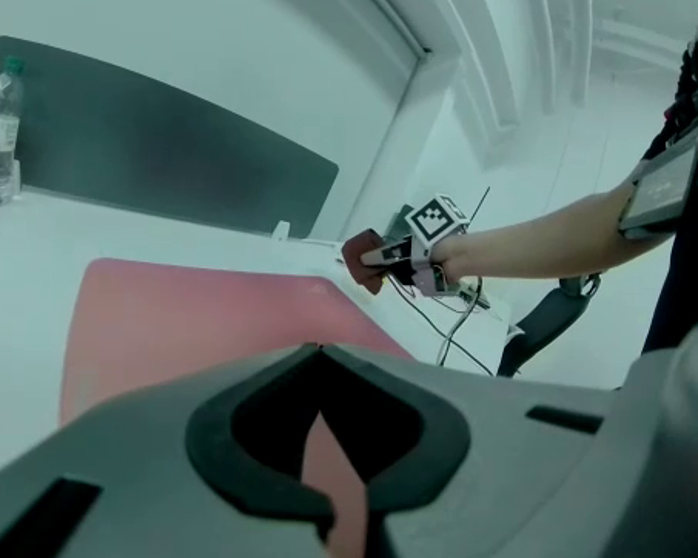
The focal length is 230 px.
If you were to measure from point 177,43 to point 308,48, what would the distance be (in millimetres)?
428

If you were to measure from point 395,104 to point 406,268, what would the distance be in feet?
3.175

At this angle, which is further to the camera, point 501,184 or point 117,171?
point 501,184

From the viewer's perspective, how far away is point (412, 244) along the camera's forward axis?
0.370 m

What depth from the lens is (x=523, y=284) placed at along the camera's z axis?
5.067 feet

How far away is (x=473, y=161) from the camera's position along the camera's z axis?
142.2 cm

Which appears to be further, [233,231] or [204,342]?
[233,231]

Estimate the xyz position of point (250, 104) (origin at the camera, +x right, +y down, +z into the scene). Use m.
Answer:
(-0.296, -0.529, 0.541)

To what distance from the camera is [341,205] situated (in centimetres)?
106.1

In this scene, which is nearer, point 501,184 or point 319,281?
point 319,281

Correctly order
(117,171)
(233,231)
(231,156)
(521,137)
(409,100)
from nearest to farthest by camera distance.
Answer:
1. (117,171)
2. (231,156)
3. (233,231)
4. (409,100)
5. (521,137)

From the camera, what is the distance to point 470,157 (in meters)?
1.366

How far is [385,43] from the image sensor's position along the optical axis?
701 mm

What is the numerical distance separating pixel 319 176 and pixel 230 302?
1.382ft

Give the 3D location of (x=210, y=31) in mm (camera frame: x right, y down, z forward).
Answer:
(-364, -657, 338)

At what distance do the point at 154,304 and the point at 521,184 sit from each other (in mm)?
2139

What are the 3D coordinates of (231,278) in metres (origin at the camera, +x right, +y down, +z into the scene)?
(-0.187, 0.003, 0.346)

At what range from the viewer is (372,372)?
0.089 m

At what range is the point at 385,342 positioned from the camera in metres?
0.411

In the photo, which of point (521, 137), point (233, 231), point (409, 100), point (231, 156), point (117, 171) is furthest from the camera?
point (521, 137)

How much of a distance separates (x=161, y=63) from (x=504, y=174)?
213.6 cm

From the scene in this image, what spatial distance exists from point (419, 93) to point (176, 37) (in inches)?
41.04

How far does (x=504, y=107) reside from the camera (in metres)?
1.273
